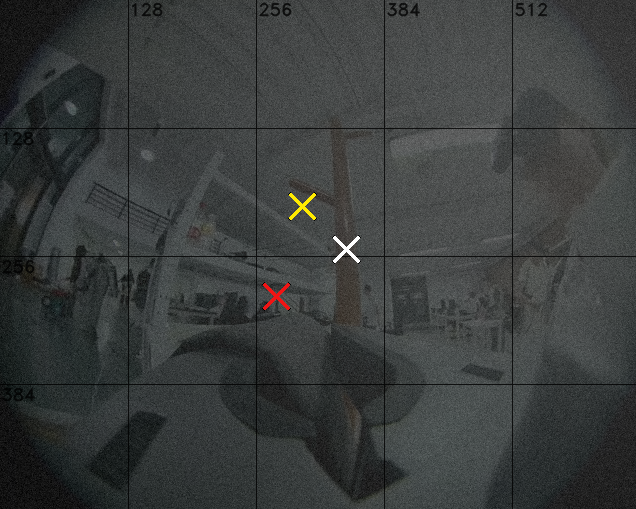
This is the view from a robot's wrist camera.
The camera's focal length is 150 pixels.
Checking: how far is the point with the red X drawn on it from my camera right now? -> 4.21 m.
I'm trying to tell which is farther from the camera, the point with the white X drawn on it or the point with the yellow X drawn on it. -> The point with the yellow X drawn on it.
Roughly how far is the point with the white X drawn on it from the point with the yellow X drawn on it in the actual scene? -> 2.54 m.
